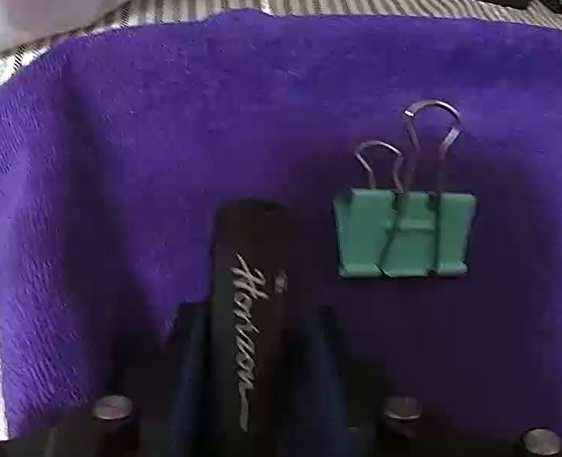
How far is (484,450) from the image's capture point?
74 millimetres

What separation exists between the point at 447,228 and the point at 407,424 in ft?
0.254

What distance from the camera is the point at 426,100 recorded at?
0.177 m

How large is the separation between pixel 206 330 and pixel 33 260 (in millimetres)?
46

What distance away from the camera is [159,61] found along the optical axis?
13.8cm

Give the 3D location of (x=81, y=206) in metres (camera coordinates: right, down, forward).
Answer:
(-0.053, -0.005, 0.116)

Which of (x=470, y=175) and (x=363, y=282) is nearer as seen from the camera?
(x=363, y=282)

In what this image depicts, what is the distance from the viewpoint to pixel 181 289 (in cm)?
13.2

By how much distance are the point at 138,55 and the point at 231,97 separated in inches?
1.32

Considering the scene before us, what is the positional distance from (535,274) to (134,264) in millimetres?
137

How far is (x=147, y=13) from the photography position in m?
0.196

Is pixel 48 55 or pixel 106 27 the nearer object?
pixel 48 55

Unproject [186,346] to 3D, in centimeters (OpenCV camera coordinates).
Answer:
(-2.1, 2.6, 10.0)

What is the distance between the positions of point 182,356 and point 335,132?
0.329 ft

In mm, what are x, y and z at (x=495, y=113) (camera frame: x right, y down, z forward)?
(95, -49, 187)

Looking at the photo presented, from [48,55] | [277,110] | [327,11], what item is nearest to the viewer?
[48,55]

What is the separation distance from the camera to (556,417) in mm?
128

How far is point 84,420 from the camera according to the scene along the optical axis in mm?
74

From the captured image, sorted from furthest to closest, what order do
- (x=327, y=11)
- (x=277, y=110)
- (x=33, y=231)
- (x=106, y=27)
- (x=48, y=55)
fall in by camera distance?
(x=327, y=11) > (x=106, y=27) > (x=277, y=110) > (x=48, y=55) > (x=33, y=231)

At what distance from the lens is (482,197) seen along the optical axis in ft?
0.541

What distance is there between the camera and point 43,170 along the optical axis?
11.1 cm

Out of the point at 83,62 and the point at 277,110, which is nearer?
the point at 83,62

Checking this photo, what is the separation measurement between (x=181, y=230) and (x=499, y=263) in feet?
0.358
